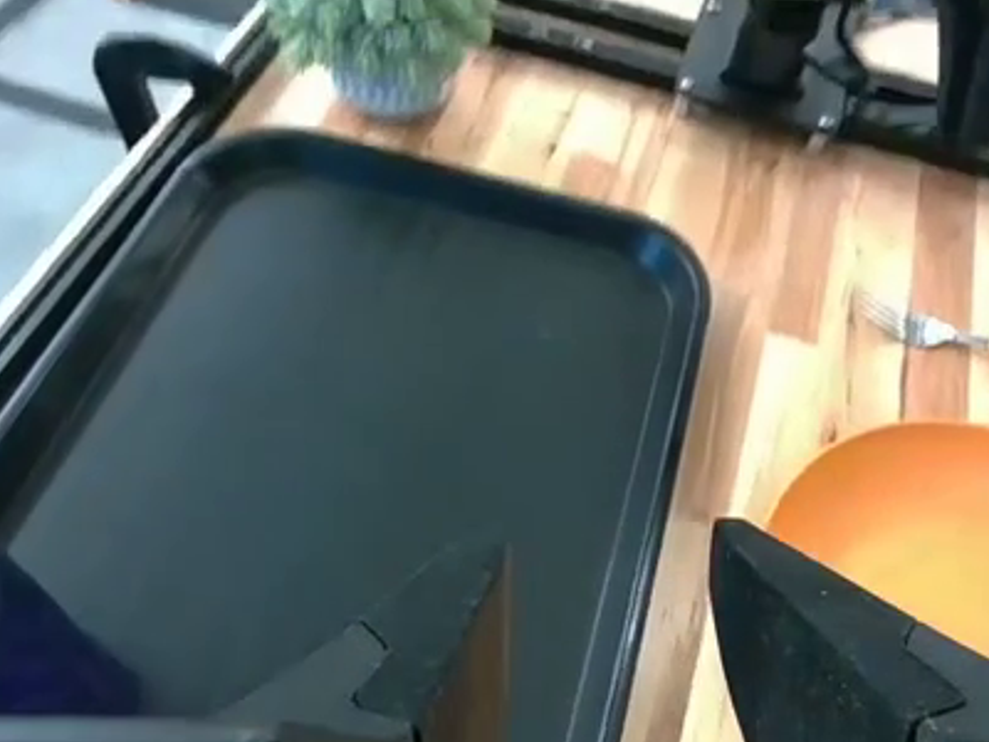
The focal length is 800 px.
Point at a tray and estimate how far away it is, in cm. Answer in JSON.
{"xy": [362, 377], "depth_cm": 48.5}
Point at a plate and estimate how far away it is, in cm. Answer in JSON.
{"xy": [940, 510], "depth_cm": 47.0}
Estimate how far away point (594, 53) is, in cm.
64.3
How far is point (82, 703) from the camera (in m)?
0.320
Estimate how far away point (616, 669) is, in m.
0.397
